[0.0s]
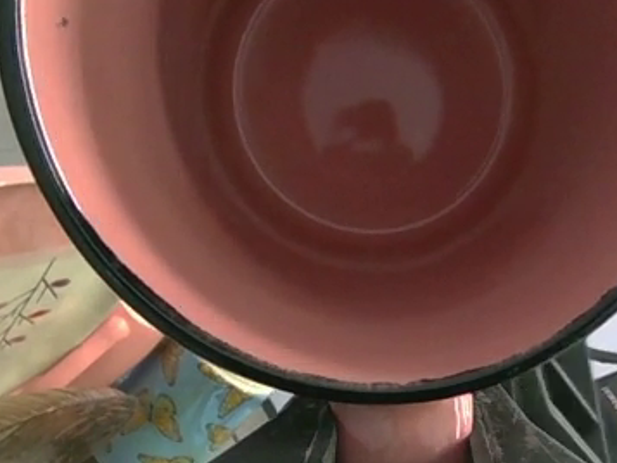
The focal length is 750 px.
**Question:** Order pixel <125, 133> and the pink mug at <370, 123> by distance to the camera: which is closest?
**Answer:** Pixel <125, 133> sits closer.

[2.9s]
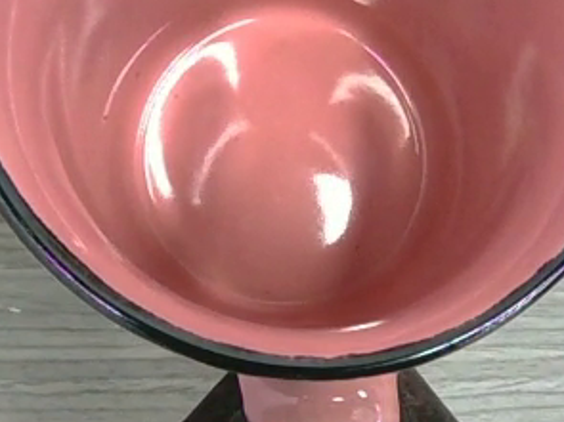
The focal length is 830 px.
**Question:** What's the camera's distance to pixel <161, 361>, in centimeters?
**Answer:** Maybe 20.3 cm.

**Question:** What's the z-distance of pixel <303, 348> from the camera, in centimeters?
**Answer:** Depth: 9.7 cm.

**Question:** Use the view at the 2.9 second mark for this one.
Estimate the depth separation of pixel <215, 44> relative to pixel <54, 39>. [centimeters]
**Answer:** 3.2 cm farther.

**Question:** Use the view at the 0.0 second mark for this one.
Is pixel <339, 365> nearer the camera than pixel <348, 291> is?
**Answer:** yes

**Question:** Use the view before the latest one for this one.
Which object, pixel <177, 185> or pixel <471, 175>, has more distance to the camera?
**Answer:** Farther: pixel <471, 175>

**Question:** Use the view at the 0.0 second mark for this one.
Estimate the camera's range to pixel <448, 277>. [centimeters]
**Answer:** I'd say 13.2 cm.

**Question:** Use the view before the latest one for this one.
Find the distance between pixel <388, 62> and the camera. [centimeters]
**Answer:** 14.9 cm or so.

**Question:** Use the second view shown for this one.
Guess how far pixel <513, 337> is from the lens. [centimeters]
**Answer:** Maybe 21.6 cm.

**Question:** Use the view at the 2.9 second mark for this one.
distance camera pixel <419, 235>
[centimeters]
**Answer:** 14.7 cm or so.

